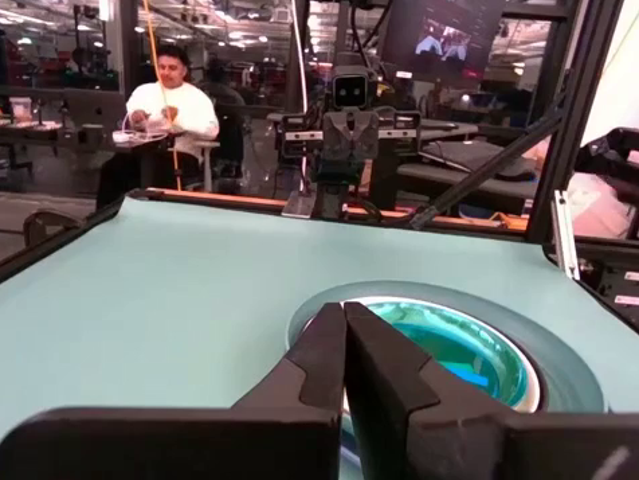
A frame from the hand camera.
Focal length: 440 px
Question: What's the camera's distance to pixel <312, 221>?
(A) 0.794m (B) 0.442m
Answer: (A) 0.794m

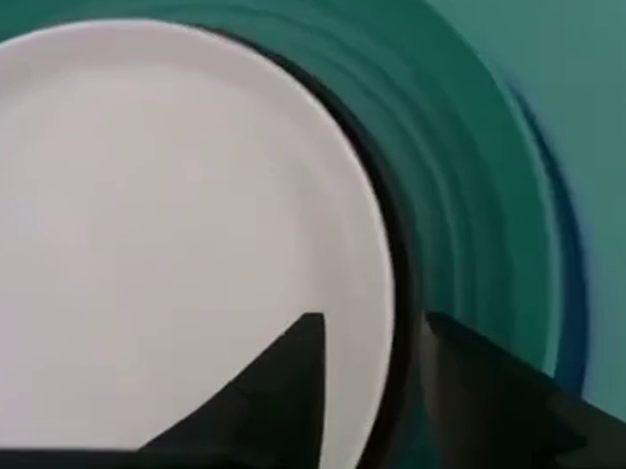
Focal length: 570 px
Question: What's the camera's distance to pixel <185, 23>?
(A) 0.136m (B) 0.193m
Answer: (B) 0.193m

